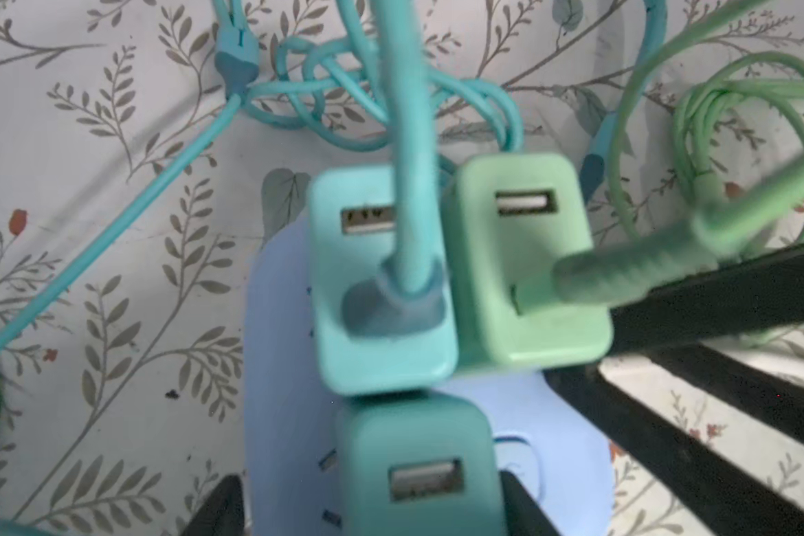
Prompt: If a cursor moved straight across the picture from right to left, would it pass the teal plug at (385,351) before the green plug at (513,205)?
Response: no

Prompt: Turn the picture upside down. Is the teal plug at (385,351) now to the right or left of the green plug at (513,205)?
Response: right

